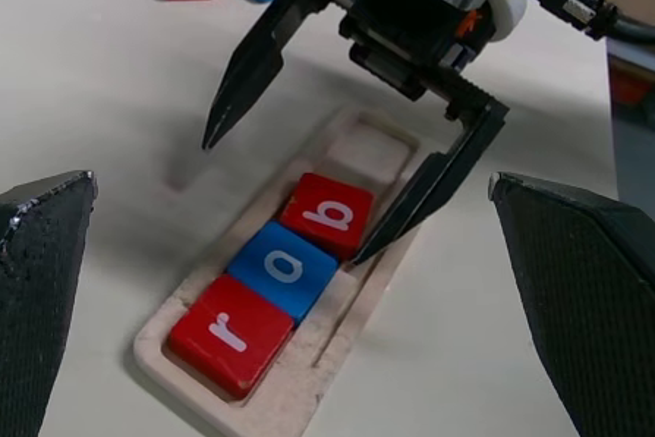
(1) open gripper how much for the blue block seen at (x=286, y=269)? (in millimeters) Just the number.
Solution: 34
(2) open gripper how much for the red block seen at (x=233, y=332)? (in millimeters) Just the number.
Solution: 33
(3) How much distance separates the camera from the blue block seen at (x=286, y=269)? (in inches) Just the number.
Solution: 8.8
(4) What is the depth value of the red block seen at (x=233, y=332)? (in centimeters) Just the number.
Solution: 20.1
